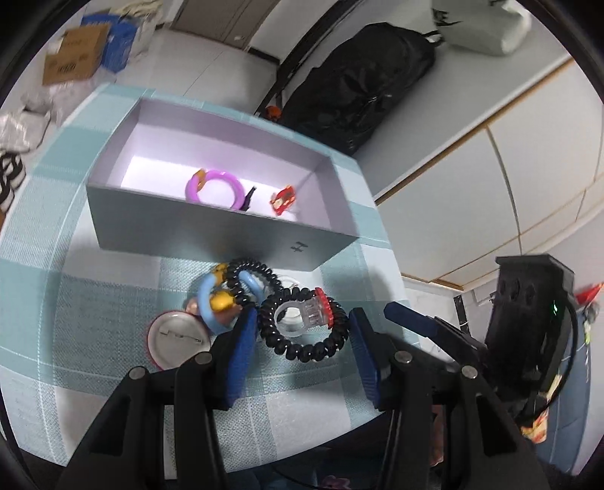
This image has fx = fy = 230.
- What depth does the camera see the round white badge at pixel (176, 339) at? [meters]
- around 0.12m
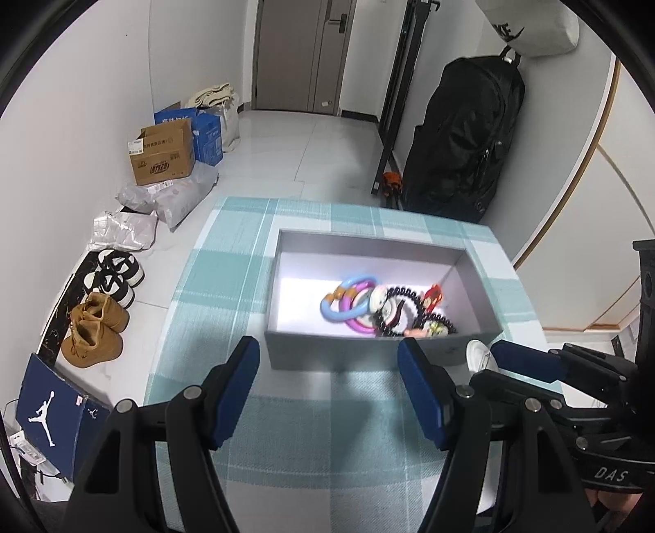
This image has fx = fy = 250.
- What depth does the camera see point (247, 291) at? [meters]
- around 0.23m
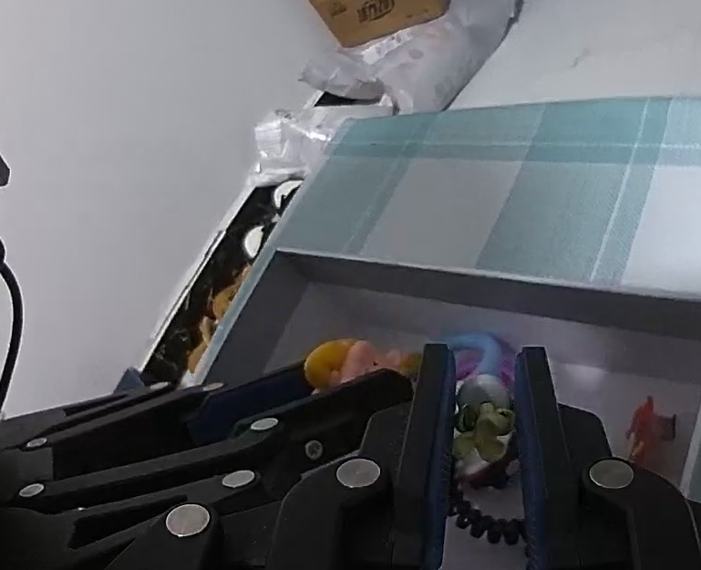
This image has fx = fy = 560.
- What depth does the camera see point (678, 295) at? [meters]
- around 0.12m
